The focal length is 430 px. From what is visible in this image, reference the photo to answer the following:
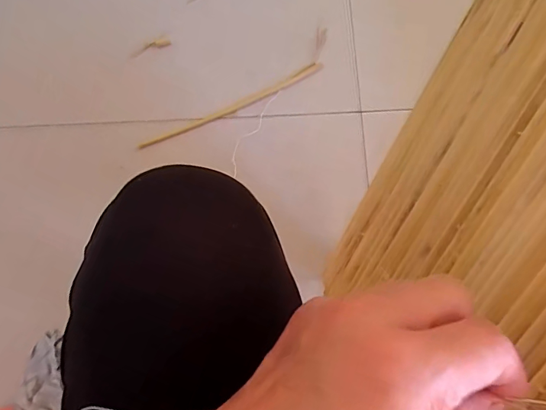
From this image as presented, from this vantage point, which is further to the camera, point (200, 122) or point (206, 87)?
point (206, 87)

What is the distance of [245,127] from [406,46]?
1.064ft

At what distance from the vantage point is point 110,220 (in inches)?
9.01

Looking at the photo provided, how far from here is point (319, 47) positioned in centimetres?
73.5

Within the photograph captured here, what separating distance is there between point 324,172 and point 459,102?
322 millimetres

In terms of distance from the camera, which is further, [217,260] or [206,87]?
[206,87]

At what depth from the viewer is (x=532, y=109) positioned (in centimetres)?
29.2

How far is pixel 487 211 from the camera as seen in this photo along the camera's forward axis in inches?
11.73

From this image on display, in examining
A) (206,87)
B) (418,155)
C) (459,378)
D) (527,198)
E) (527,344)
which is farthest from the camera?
(206,87)

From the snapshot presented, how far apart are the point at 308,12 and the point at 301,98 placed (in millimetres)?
153

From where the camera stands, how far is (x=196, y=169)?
238 millimetres

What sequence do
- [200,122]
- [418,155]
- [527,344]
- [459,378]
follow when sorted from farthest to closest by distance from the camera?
1. [200,122]
2. [418,155]
3. [527,344]
4. [459,378]

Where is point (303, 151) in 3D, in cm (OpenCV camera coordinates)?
(5.2, -8.9, 72.1)

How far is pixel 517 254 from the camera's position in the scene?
250 mm

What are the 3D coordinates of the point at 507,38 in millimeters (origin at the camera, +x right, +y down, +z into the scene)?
(205, -146, 374)

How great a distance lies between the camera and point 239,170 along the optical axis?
0.706 meters

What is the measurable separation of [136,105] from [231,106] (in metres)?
0.258

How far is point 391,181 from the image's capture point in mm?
515

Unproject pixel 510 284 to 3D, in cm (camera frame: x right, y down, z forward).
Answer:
(13.8, 4.6, 24.7)

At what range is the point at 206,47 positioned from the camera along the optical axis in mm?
766

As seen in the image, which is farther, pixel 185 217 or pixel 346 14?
pixel 346 14

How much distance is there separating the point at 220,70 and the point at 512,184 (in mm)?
614

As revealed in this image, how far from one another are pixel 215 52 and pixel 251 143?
0.646 feet
